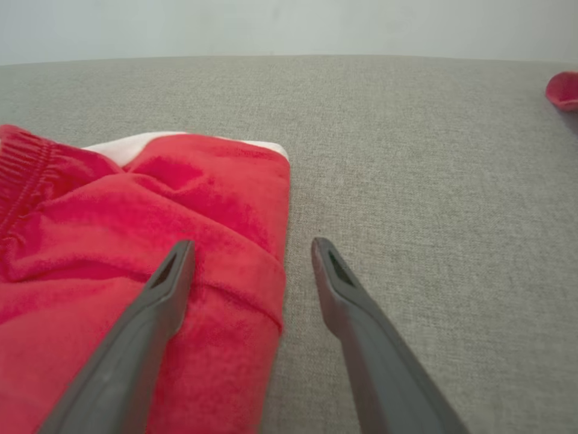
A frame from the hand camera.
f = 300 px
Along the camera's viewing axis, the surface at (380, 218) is 0.155m out.
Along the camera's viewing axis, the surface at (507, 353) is 0.114m out.
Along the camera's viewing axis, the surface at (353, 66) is 0.285m out.
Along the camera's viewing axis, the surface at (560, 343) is 0.116m out.
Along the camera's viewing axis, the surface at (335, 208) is 0.160m out.
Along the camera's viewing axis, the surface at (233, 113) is 0.227m out.
